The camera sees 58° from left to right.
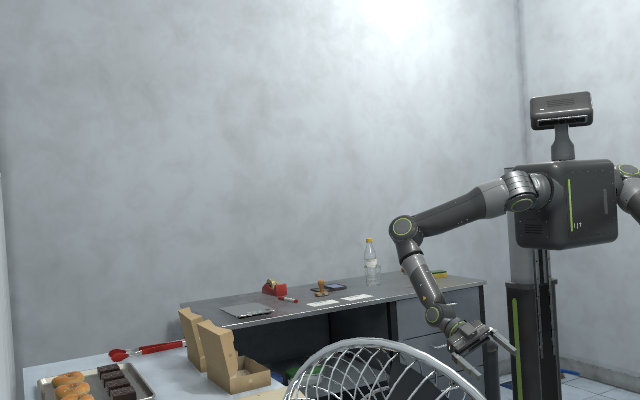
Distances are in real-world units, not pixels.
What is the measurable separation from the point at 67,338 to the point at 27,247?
44.1cm

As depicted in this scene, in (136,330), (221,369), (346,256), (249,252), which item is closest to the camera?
(221,369)

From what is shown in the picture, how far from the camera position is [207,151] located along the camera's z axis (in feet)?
9.520

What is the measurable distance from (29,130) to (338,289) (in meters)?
1.555

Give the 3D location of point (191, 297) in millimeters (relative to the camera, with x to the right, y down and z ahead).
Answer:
(-632, 480, 2850)

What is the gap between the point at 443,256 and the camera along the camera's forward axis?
3.595 metres

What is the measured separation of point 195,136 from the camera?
2.874 meters

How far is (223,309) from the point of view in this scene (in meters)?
2.379

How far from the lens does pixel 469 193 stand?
5.719 feet

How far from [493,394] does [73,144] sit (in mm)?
2491

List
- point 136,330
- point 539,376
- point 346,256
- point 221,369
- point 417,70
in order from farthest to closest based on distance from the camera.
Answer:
point 417,70 > point 346,256 > point 136,330 > point 539,376 > point 221,369

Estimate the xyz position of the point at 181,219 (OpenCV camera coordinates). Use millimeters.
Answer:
(-678, 95, 2834)

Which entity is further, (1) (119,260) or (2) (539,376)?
(1) (119,260)

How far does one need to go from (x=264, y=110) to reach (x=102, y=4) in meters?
0.914

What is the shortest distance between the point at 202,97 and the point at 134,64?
35.3cm

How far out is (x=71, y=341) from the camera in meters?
2.592

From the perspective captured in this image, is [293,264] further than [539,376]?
Yes

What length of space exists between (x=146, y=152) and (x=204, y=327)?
4.527 ft

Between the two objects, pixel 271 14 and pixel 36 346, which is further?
pixel 271 14

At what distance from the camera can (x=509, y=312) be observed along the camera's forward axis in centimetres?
199.4

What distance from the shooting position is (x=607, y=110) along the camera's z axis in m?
3.401

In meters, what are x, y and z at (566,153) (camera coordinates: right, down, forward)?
(0.773, -0.146, 1.818)

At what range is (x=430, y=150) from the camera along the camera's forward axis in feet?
11.690
